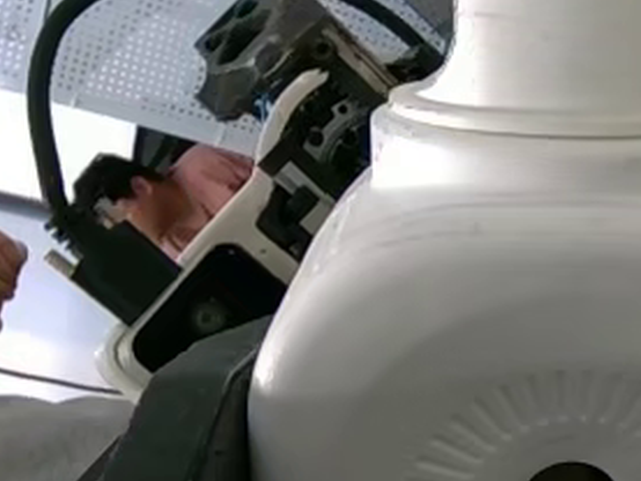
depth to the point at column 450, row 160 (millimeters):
75
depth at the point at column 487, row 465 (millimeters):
74
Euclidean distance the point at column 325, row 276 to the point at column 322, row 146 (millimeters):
148
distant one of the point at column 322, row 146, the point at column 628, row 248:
point at column 322, row 146
